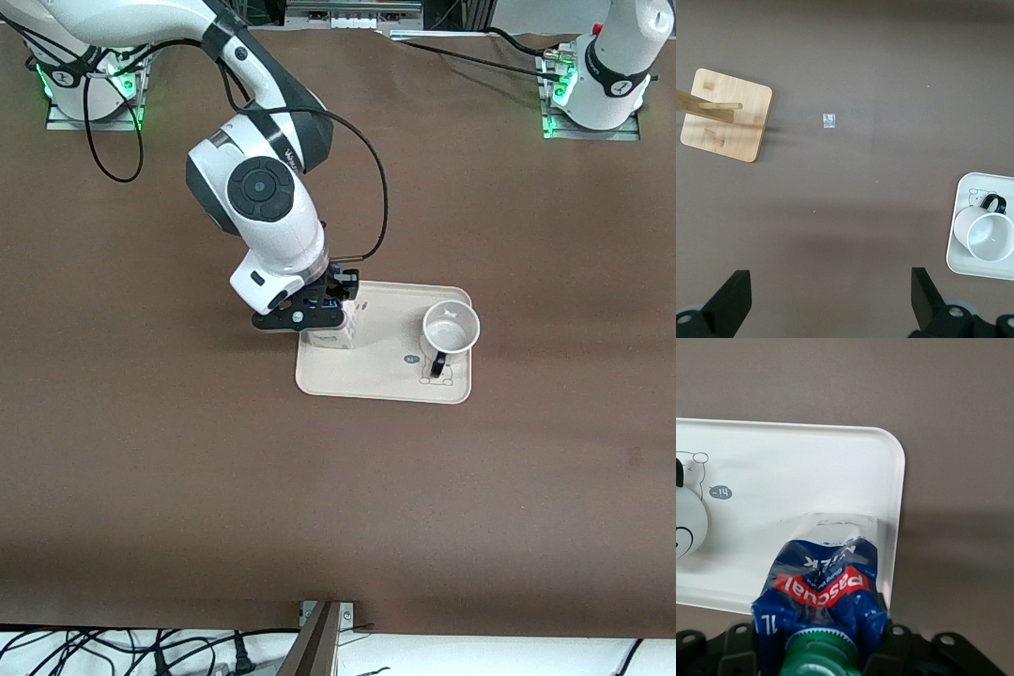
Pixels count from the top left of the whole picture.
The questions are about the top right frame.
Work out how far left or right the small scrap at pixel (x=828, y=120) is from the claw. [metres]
Left 0.035 metres
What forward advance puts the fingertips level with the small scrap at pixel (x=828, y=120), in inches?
16.3 inches
